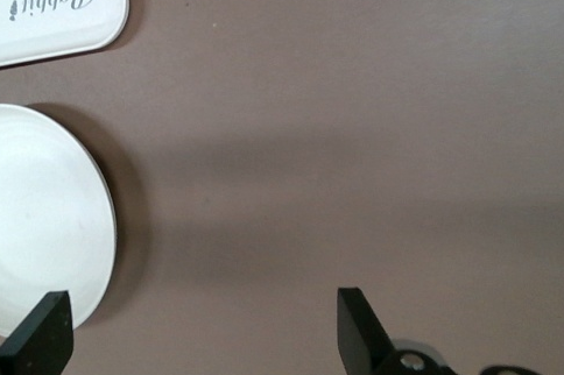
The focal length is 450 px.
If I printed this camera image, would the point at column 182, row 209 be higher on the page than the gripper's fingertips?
yes
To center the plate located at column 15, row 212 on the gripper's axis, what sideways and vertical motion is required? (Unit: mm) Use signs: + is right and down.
-178, 35
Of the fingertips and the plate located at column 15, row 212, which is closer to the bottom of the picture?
the fingertips
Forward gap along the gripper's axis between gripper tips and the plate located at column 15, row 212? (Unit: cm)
22.6
